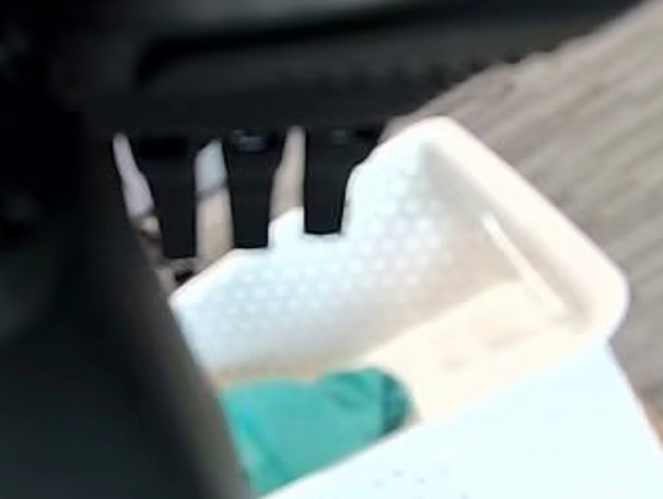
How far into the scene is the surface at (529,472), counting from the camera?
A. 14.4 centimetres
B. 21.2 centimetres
B
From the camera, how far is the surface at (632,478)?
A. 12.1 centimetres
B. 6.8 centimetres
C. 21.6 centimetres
C
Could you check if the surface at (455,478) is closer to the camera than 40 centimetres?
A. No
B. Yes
B
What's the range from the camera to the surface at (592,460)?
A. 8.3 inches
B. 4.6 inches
A
